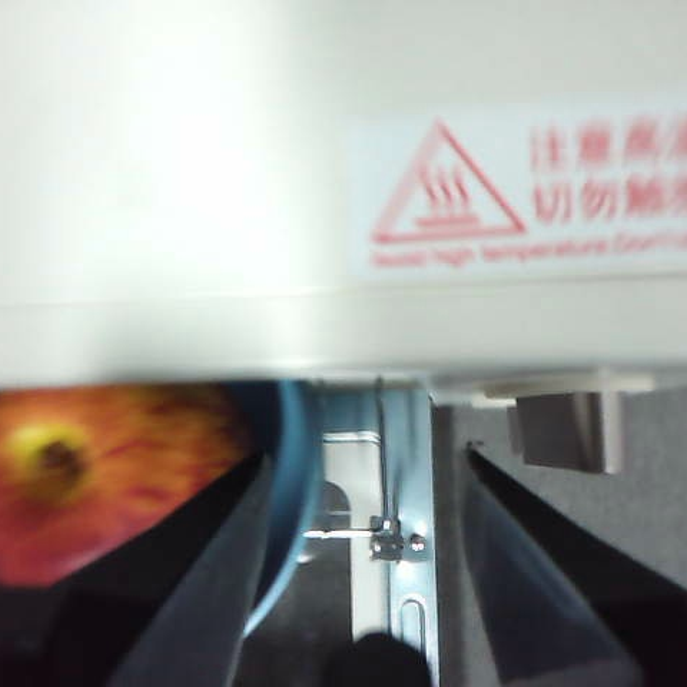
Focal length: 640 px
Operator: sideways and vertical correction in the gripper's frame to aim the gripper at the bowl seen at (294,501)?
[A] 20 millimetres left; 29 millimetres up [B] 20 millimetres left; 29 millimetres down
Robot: [B] 20 millimetres left; 29 millimetres down
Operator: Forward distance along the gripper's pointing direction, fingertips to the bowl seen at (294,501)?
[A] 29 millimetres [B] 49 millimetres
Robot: [A] 29 millimetres
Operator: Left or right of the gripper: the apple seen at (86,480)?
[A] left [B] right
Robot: [A] left
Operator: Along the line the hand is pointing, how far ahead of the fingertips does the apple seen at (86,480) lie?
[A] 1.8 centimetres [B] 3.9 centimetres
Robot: [A] 1.8 centimetres
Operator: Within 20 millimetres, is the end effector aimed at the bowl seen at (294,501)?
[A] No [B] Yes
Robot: [A] No
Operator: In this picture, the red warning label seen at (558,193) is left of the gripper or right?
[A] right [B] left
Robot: [A] right
